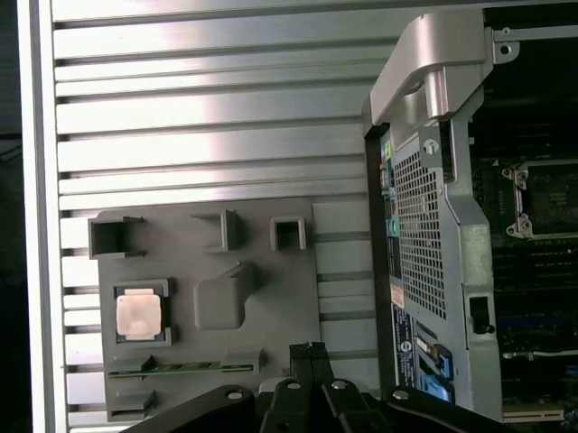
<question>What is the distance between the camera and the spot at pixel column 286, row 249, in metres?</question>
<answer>The camera is 0.357 metres from the spot at pixel column 286, row 249.</answer>
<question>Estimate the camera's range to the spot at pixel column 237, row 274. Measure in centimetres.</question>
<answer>The spot at pixel column 237, row 274 sits about 27.5 centimetres away.</answer>
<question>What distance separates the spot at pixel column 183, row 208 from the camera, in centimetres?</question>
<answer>Depth: 36.0 centimetres.</answer>
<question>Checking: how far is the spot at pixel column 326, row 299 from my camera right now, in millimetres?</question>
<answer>About 361 millimetres.</answer>
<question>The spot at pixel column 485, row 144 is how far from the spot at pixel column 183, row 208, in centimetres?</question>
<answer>About 30.0 centimetres, straight-line.</answer>
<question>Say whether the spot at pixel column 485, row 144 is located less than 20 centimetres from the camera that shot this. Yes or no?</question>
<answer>no</answer>
